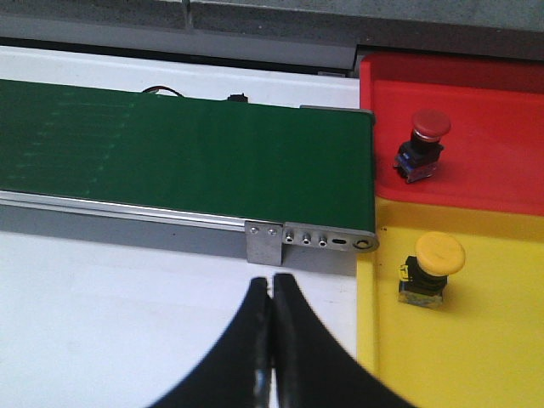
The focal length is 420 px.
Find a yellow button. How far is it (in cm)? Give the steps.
Position in the image: (439, 252)
Edge pixels: (416, 253), (464, 253)
Size in pixels = 464 - 416 = 48 px
Actual size ≈ 3.6 cm
Distance from the camera = focal length * actual size / size in pixels = 420 * 3.6 / 48 = 31.5 cm
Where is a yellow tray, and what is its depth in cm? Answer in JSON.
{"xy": [471, 352], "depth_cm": 35.2}
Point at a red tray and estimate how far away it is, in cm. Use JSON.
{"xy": [490, 169], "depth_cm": 47.7}
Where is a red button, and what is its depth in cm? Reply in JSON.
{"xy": [431, 123], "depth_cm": 41.6}
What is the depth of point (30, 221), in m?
0.436
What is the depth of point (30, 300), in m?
0.381
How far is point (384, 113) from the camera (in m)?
0.538
